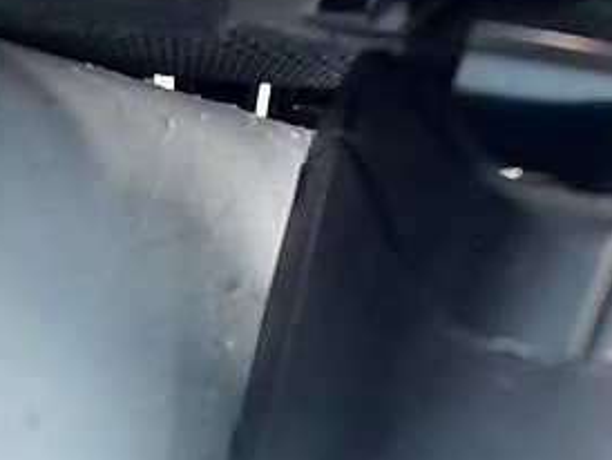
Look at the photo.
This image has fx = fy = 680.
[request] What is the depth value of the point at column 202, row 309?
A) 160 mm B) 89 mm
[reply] B) 89 mm
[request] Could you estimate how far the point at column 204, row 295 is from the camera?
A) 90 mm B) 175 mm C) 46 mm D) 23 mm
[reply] A) 90 mm
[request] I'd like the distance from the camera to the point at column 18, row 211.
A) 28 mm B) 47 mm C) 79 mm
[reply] C) 79 mm
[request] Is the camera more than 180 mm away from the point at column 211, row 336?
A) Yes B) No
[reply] B) No
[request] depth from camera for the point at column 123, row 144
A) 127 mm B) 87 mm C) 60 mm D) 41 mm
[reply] B) 87 mm
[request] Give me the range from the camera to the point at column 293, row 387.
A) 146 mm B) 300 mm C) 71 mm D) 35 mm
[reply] C) 71 mm
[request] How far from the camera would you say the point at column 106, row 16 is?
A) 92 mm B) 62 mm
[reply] B) 62 mm
